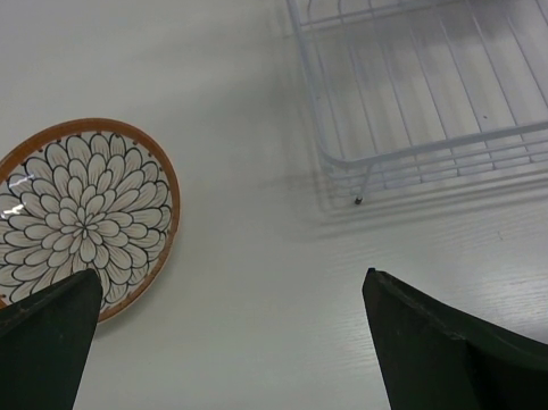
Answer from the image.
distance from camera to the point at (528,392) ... 0.064 meters
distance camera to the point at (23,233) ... 0.408 meters
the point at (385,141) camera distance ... 0.422 meters
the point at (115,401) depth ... 0.348 meters
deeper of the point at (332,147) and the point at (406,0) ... the point at (406,0)
